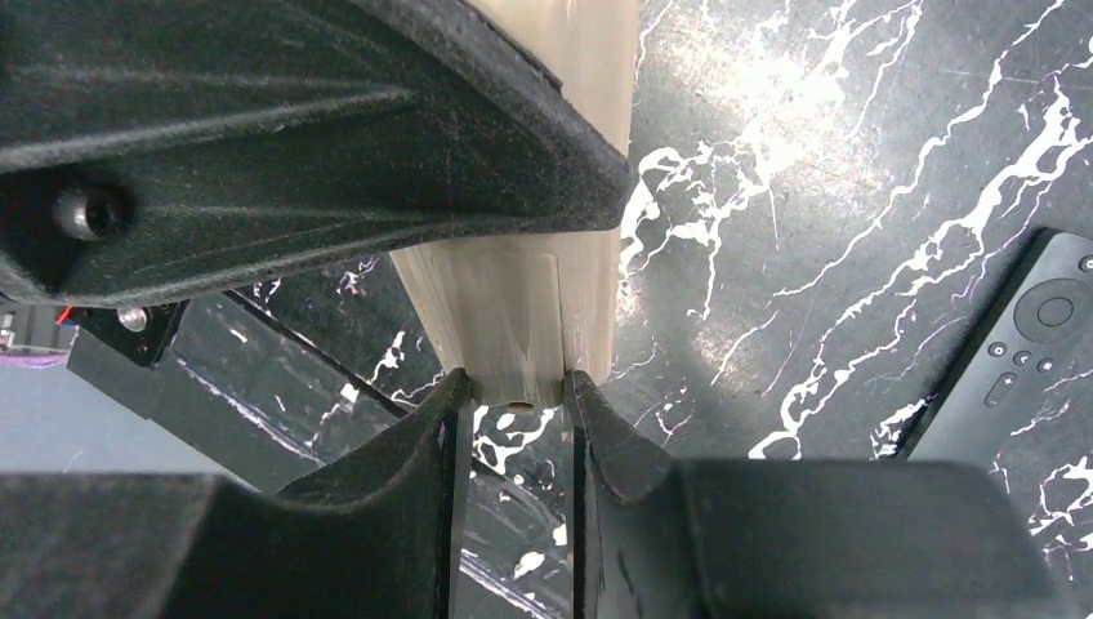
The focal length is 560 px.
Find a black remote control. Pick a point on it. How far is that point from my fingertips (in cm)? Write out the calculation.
Where the fingertips would meet: at (517, 381), depth ≈ 14.9 cm
Black remote control: at (1011, 361), depth ≈ 26.9 cm
Ahead = object depth − fingertip depth = 26.9 − 14.9 = 12.0 cm
Right of the fingertips ≈ 23.4 cm
Down from the fingertips ≈ 0.5 cm
Straight-line distance = √(ahead² + right² + down²) = √(12.0² + 23.4² + 0.5²) = 26.3 cm
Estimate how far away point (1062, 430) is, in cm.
28.9
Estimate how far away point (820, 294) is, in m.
0.285
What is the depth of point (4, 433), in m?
0.415
